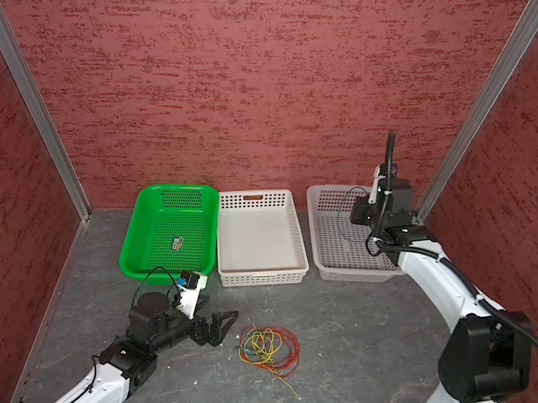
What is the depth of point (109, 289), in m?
1.04
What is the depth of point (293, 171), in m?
1.16
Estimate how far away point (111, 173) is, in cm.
116.5
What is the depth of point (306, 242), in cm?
105.9
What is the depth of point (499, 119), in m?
0.93
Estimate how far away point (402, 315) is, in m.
1.00
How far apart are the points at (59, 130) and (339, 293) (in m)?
0.96
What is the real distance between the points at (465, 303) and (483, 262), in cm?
59.1
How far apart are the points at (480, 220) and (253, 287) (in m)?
0.67
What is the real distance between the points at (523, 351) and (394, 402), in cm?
43.4
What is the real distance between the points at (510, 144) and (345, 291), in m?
0.56
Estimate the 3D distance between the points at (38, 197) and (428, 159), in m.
1.19
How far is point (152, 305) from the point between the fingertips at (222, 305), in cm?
20.8
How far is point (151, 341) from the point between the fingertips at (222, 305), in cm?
21.4
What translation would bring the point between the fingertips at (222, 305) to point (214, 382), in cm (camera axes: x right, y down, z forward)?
-2.2, 20.3, 6.8
